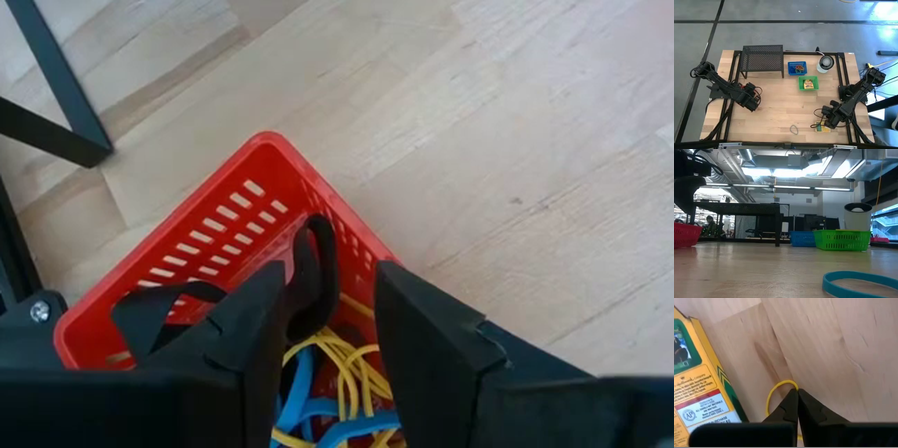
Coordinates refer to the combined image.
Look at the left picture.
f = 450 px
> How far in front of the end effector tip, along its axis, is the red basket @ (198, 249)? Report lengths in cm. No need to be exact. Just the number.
7
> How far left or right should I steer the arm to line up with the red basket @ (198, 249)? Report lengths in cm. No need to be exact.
left by 5
